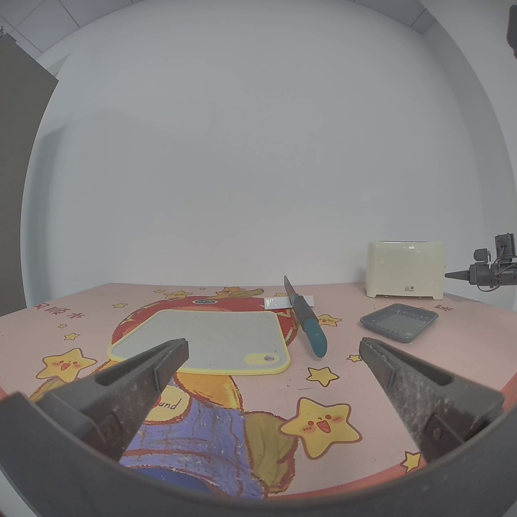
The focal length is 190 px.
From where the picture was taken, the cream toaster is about 45 cm away.
